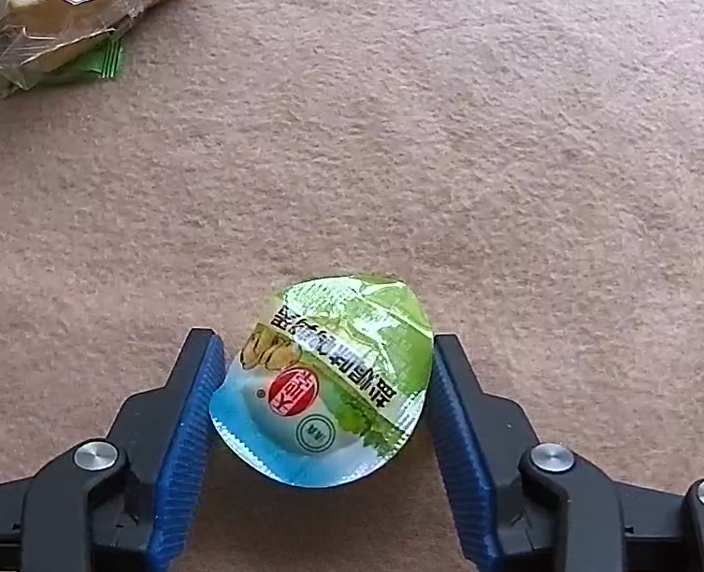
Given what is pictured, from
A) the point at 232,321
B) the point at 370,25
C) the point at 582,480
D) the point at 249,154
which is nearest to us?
the point at 582,480

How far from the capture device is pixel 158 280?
0.138 m

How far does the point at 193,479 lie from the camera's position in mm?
90

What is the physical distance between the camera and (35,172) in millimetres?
152

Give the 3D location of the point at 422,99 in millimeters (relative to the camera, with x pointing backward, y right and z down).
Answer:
(-165, 21, -55)

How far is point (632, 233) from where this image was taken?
0.478ft

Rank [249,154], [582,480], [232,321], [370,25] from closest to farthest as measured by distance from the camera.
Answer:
[582,480], [232,321], [249,154], [370,25]

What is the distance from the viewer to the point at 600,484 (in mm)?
75

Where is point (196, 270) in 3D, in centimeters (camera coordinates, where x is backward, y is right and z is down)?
(-14.0, -3.8, -0.3)

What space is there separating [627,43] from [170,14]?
16.7cm

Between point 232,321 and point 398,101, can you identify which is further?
point 398,101

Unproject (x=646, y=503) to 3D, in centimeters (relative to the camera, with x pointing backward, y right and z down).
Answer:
(-7.6, 4.5, 3.5)

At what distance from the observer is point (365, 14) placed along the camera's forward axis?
0.181 metres

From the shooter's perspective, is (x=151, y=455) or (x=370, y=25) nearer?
(x=151, y=455)

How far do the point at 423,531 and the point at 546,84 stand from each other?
13.6cm

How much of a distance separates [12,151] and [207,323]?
0.090 metres

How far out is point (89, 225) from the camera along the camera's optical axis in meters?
0.145

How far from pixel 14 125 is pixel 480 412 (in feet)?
0.536

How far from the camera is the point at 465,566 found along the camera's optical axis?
11.0 centimetres

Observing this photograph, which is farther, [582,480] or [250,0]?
[250,0]

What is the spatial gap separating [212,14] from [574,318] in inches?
6.03

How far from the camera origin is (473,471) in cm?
8.2

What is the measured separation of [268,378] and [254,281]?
3.8 centimetres
